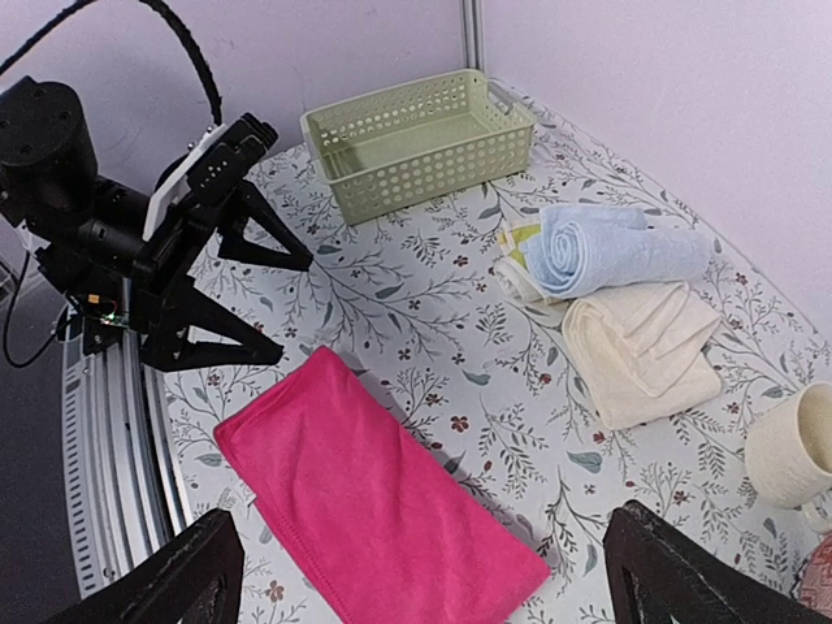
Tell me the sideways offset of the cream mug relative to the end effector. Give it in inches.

11.9 inches right

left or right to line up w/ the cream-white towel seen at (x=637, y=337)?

right

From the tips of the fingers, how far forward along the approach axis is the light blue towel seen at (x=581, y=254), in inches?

approx. 11.3 inches

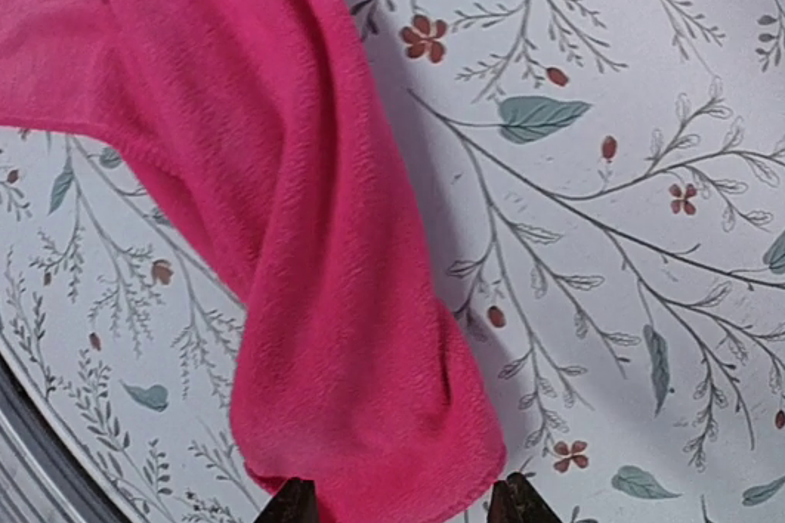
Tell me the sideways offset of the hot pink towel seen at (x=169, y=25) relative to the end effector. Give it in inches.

3.6 inches left

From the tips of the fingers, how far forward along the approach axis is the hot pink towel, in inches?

approx. 5.2 inches

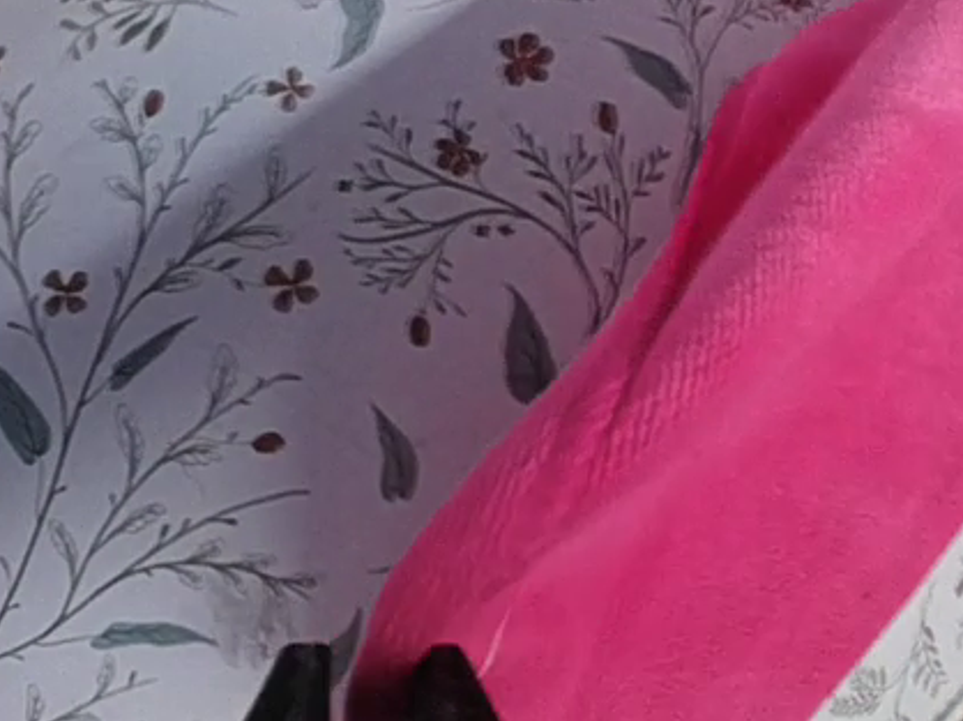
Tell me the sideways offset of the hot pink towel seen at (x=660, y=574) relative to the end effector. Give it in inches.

3.0 inches right

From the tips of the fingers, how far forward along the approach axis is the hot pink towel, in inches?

approx. 2.9 inches

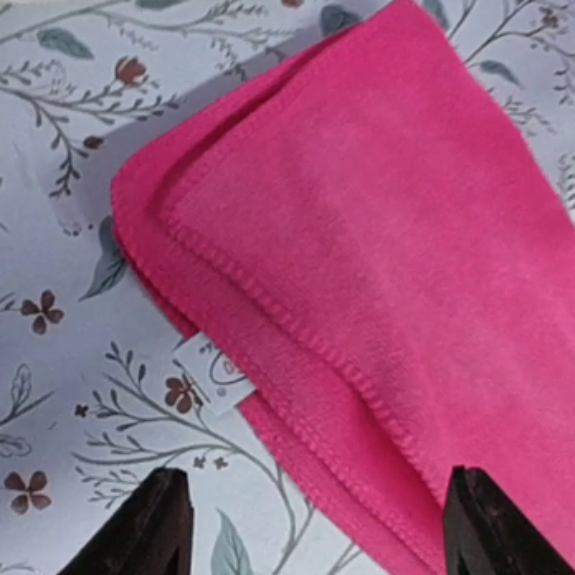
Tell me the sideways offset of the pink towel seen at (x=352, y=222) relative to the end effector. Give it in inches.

0.5 inches right

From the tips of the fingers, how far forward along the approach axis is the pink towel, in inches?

approx. 4.4 inches

